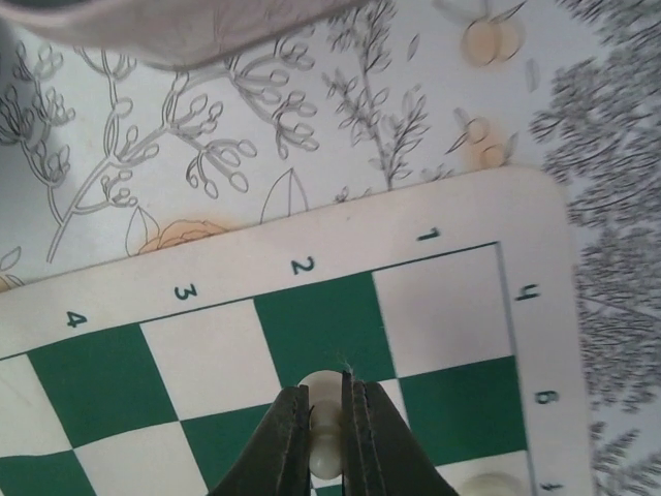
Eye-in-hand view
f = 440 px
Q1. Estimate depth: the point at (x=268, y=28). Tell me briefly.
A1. 11.5 cm.

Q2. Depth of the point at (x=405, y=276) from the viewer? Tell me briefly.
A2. Maybe 13.2 cm.

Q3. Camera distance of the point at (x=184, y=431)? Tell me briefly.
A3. About 14.7 cm.

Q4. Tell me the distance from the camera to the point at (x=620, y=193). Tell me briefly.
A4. Its depth is about 12.5 cm.

